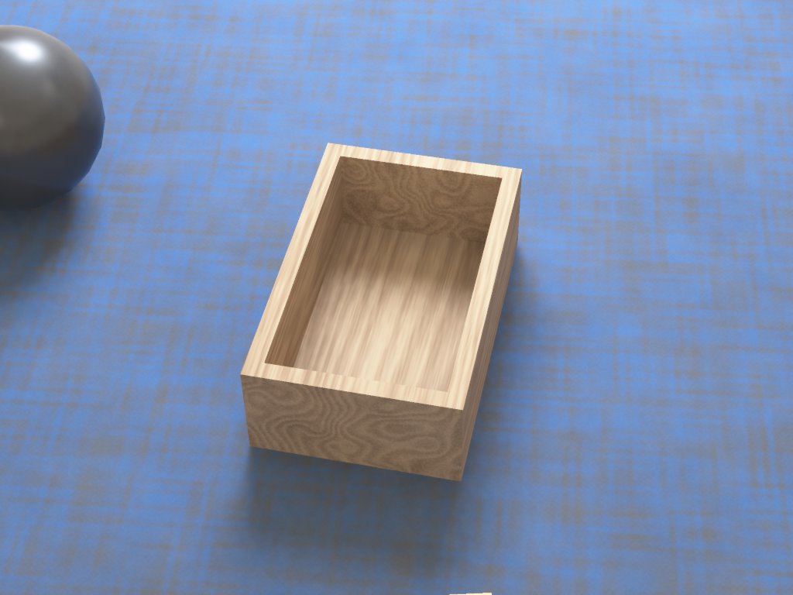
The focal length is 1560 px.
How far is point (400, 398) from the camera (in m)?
0.470
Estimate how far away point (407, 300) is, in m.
0.542
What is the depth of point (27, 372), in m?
0.526
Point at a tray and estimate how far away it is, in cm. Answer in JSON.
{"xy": [385, 312], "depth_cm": 53.8}
